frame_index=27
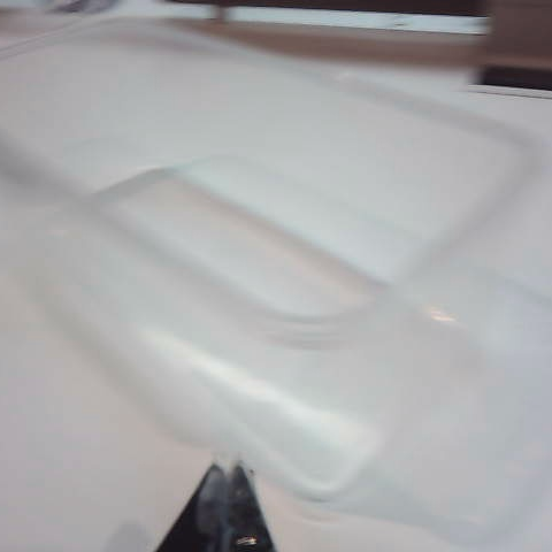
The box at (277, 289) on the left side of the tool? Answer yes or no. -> No.
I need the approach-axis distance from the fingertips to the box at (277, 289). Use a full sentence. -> Moving straight along its axis, the tool tip reaches the level of the box at (277, 289) after 7.0 inches.
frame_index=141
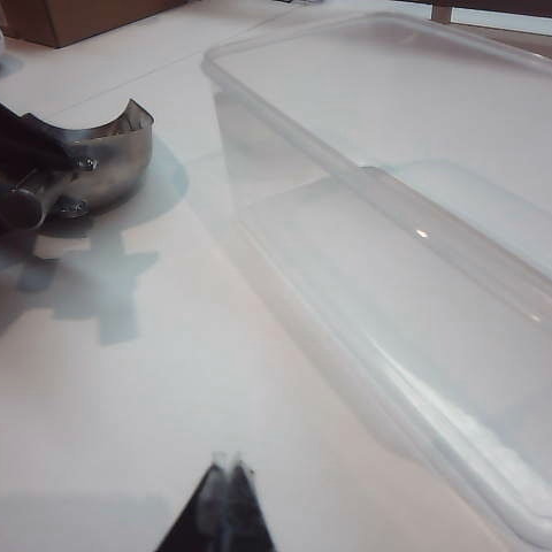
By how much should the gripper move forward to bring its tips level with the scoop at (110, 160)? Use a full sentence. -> Projected onto the approach axis, the distance from the fingertips to the scoop at (110, 160) comes to 10.1 inches.
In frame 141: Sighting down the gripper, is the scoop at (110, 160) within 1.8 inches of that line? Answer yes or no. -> No.
